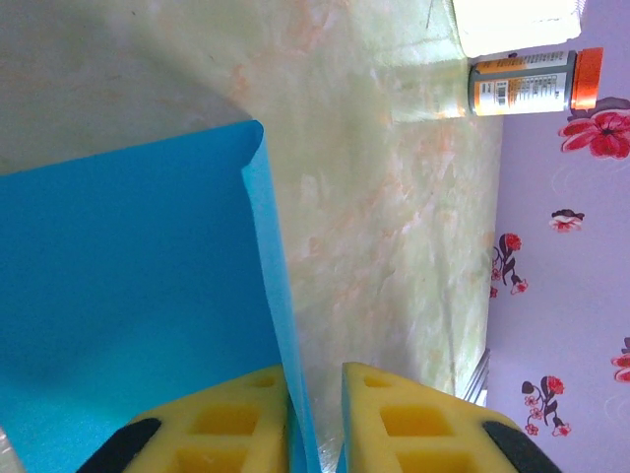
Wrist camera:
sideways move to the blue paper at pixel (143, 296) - Left 1.9 inches.
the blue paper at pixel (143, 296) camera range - 4.2 inches.
